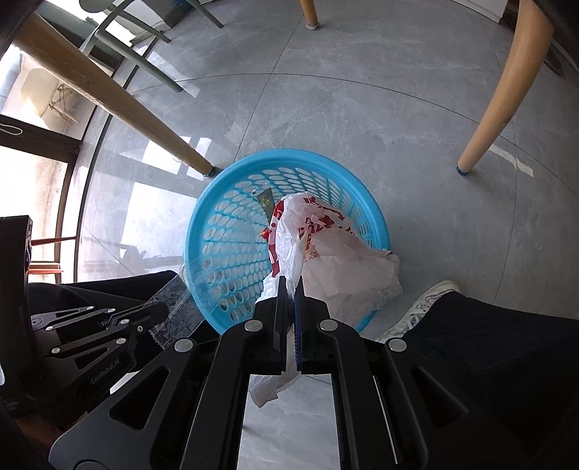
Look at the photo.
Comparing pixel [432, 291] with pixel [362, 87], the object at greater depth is pixel [362, 87].
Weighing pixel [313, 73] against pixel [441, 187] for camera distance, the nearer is pixel [441, 187].
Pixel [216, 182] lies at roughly 28.5 cm from the camera.
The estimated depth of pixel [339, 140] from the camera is 49.5 cm.
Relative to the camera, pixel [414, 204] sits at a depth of 43.8 cm.
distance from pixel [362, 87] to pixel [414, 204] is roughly 33.5 cm
